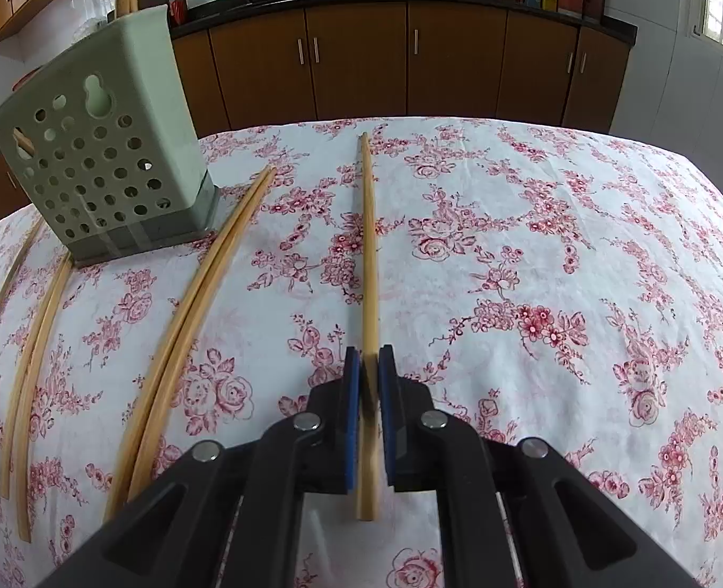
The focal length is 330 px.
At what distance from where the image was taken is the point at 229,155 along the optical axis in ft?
0.832

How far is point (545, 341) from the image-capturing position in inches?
5.24

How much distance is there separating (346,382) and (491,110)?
4.966 feet

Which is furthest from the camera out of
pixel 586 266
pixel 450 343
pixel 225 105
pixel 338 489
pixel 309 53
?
pixel 225 105

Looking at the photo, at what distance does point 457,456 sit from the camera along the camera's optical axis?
0.063 meters

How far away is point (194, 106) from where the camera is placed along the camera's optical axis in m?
1.071

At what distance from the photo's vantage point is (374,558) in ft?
0.281

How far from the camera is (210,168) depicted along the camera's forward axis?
242mm

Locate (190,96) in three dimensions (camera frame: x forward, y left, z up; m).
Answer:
(1.031, 0.720, 0.806)

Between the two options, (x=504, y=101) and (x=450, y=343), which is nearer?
(x=450, y=343)

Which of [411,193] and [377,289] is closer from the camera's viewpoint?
[377,289]

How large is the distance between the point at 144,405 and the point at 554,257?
227 mm

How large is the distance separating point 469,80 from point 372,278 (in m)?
1.362

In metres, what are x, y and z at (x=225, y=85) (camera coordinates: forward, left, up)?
(1.029, 0.554, 0.828)

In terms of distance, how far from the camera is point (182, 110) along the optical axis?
15.0 centimetres

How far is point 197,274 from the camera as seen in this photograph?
163 mm

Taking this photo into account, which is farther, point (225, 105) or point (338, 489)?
point (225, 105)

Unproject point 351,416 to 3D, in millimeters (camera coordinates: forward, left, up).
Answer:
(81, 3, -32)

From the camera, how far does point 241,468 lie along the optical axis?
0.218 ft

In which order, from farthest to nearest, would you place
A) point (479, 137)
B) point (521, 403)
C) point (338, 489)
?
point (479, 137), point (521, 403), point (338, 489)

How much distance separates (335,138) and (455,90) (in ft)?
3.966

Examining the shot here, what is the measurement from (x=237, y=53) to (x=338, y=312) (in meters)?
1.295

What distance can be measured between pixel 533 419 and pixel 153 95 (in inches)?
9.00
